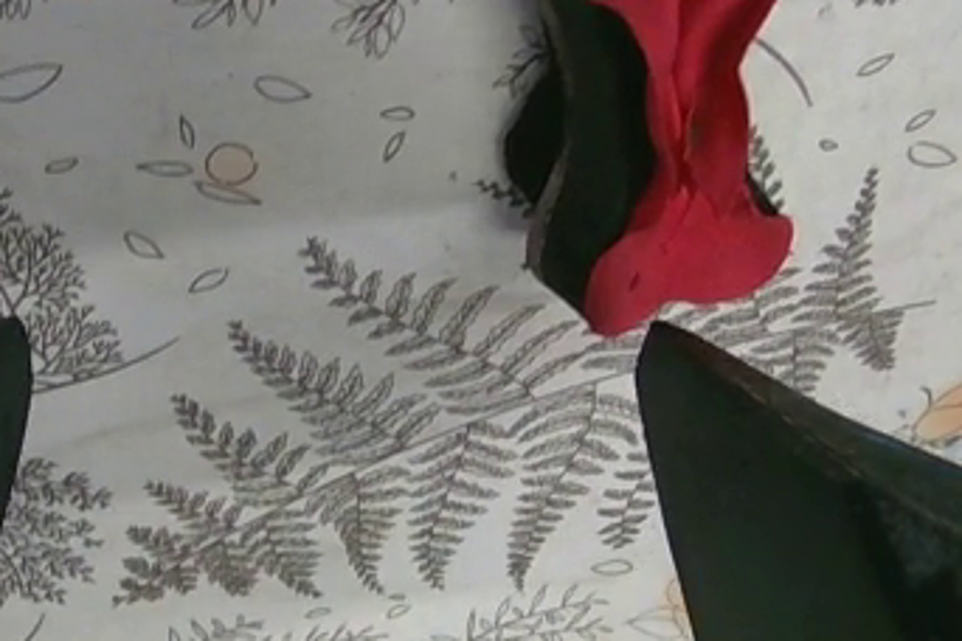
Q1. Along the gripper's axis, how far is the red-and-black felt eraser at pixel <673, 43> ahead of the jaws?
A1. 2.2 cm.

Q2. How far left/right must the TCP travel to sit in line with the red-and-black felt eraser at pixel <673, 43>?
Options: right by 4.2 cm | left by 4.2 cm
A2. right by 4.2 cm

